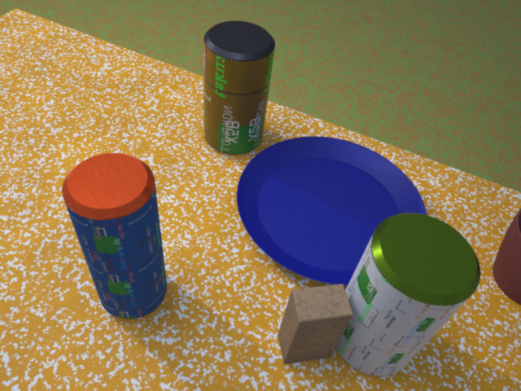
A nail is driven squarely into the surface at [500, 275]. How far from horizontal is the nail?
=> 14 degrees
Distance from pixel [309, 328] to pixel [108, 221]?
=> 144 mm
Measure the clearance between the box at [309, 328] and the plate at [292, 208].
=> 34 mm
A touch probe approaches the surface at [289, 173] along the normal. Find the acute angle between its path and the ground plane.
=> 90 degrees
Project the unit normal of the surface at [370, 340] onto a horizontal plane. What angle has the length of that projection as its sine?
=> 90 degrees
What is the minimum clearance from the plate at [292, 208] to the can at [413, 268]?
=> 5 mm
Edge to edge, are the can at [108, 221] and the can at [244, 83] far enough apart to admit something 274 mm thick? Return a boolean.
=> false
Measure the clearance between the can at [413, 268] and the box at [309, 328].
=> 5 mm
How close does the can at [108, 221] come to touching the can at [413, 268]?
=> 135 mm
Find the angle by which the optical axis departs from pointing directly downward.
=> 42 degrees
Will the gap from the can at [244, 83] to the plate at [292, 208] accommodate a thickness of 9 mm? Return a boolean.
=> true
